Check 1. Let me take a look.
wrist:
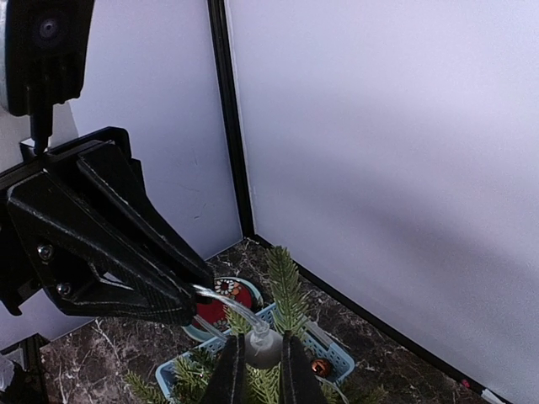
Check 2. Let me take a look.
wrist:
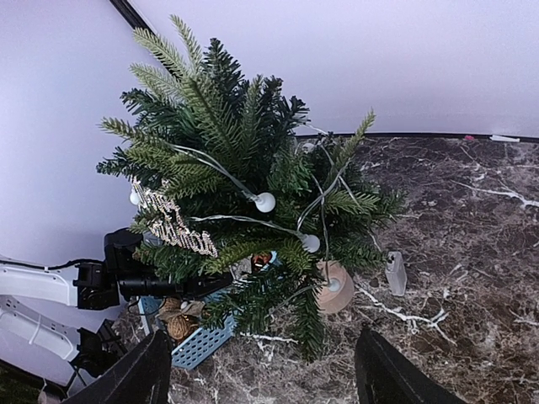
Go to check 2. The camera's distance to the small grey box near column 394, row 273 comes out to 33.7 centimetres.
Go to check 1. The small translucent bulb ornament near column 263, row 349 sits 1.4 centimetres from the gripper's fingertips.
